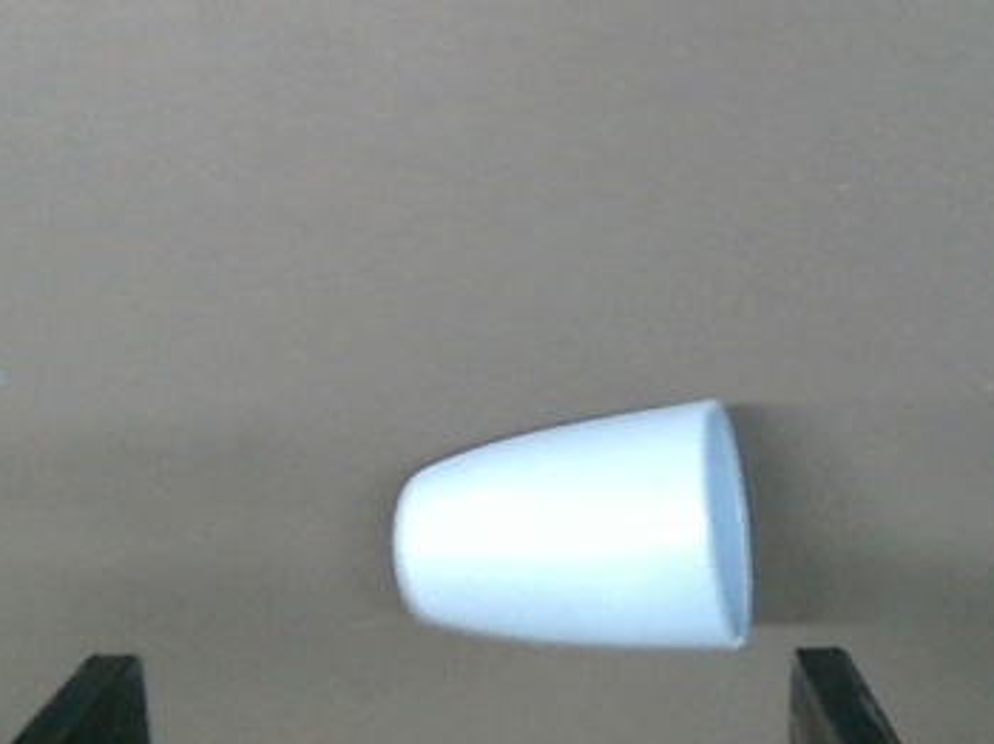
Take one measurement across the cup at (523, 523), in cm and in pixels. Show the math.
Actual span ≈ 11.6 cm
Opposite edges: (396, 523), (745, 523)
Span in the image = 745 - 396 = 349 px
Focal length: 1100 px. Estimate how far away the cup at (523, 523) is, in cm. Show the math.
Distance from the camera = focal length × actual span / span in the image = 1100 × 11.6 / 349 = 36.6 cm
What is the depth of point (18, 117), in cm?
42.3
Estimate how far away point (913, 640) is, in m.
0.39
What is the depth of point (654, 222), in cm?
38.5
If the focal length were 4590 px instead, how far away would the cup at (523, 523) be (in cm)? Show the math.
Distance from the camera = focal length × actual span / span in the image = 4590 × 11.6 / 349 = 152.6 cm
